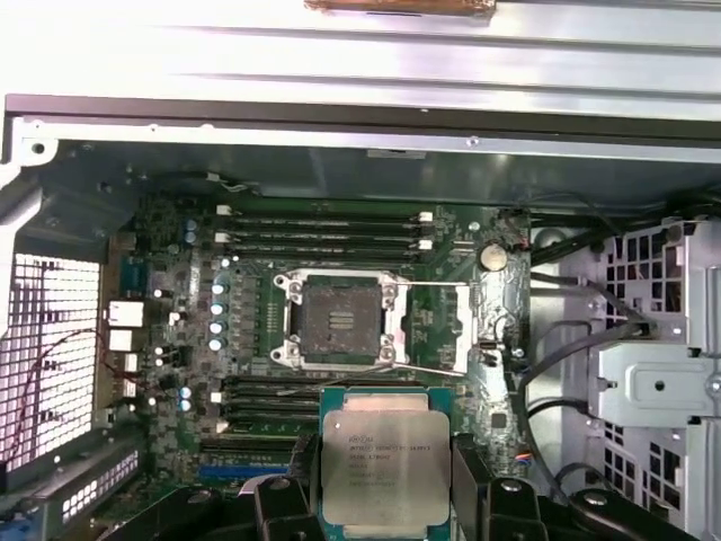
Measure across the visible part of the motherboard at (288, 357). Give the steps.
Actual span ≈ 27.7 cm
Opposite edges: (141, 353), (511, 364)
Apparent span = sqrt((511 - 141)^2 + (364 - 353)^2) = 370 px
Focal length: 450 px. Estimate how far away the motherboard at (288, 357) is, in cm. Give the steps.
Depth = focal length * actual span / apparent span = 450 * 27.7 / 370 = 33.7 cm
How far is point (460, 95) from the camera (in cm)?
36.4
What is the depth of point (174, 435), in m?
0.332
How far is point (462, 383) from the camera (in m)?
0.337
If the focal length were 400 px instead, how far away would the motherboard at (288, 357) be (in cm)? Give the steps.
Depth = focal length * actual span / apparent span = 400 * 27.7 / 370 = 29.9 cm
